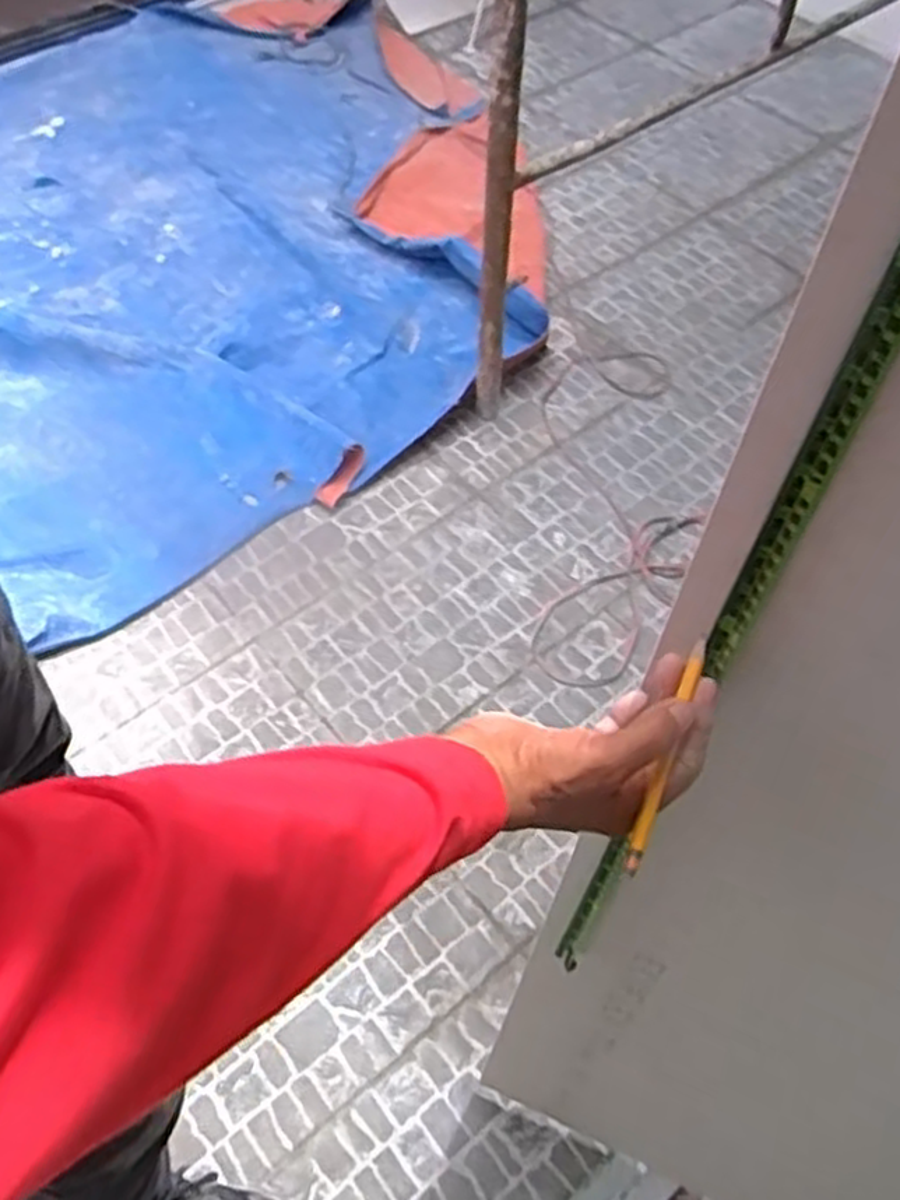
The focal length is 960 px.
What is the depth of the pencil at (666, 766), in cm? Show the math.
Opposite edges: (702, 642), (627, 874)
Physical size parallel to the image plane ≈ 12.6 cm
Size in the image = √((702 - 627)² + (874 - 642)²) = 244 px
Distance = focal length · physical size / size in the image = 960 · 12.6 / 244 = 49.6 cm
